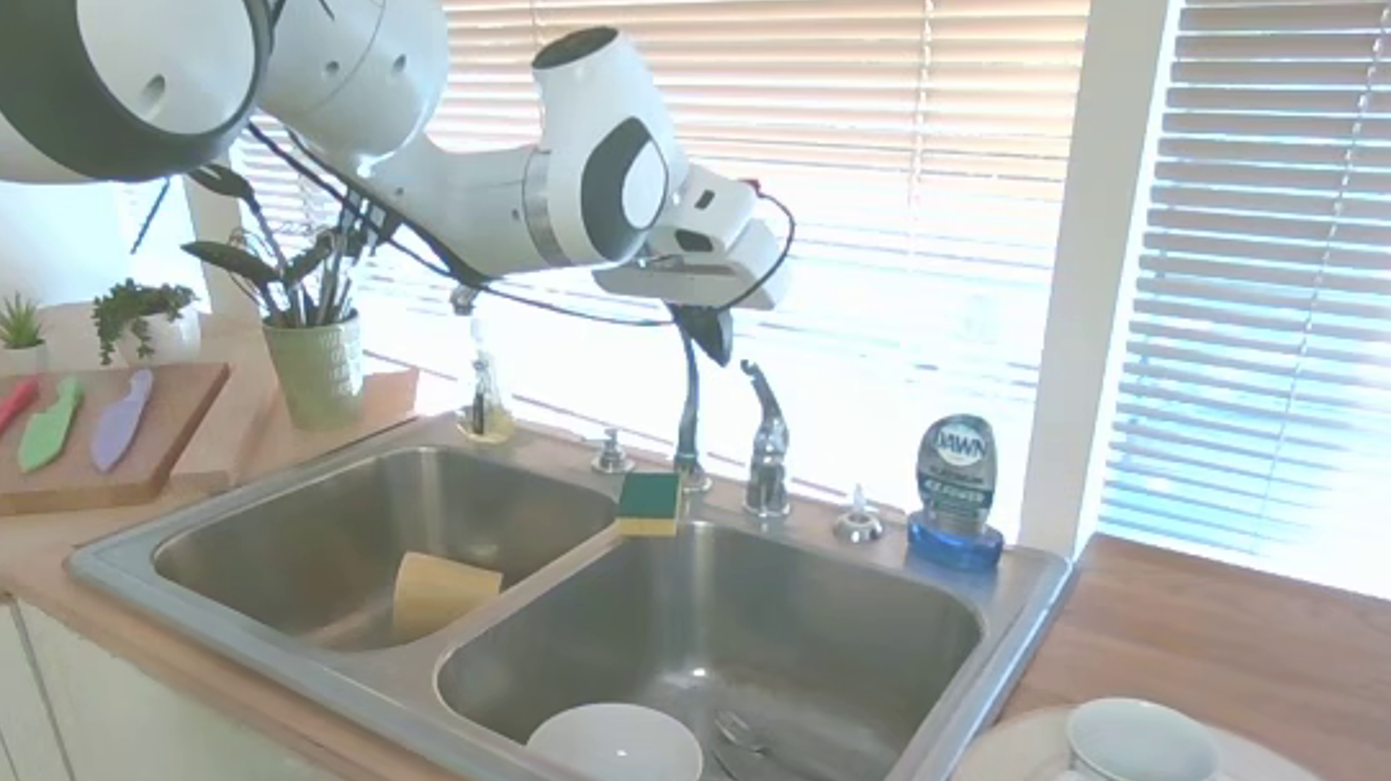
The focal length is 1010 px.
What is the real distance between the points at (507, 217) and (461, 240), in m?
0.046
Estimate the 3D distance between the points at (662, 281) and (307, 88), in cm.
43.7
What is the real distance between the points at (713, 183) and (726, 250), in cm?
6.3
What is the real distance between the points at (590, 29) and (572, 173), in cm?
12.7
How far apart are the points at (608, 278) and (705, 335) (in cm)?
10.5
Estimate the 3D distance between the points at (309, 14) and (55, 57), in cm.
15.9
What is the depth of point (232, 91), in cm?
38.4
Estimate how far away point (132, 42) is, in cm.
34.4
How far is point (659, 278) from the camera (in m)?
0.894
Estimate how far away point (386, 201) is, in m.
0.688
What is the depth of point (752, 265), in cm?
81.2
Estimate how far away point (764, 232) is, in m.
0.820
